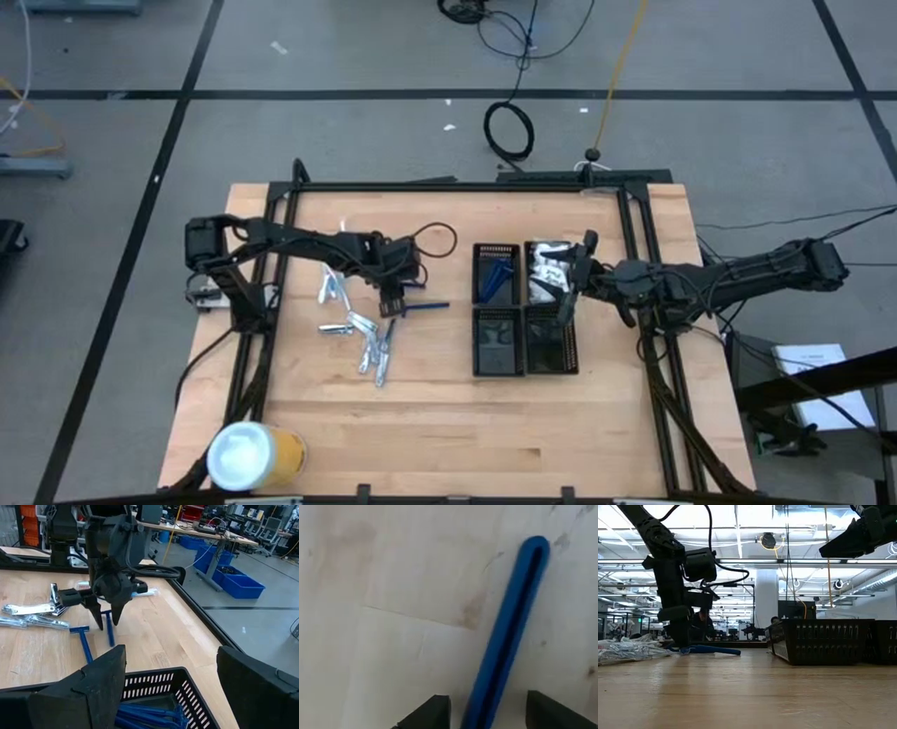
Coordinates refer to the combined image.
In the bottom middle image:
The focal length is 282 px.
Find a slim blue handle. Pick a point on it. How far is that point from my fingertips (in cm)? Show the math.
Where the fingertips would meet: pixel (488, 700), depth ≈ 11.0 cm
Slim blue handle: pixel (499, 657), depth ≈ 9.7 cm
Forward = object depth − fingertip depth = 9.7 − 11.0 = -1.3 cm
Right of the fingertips ≈ 0.3 cm
Down from the fingertips ≈ -1.7 cm
Total distance = √(forward² + right² + down²) = √((-1.3)² + 0.3² + (-1.7)²) = 2.2 cm
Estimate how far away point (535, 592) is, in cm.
9.2
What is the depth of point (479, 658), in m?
0.099
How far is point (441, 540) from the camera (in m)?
0.095
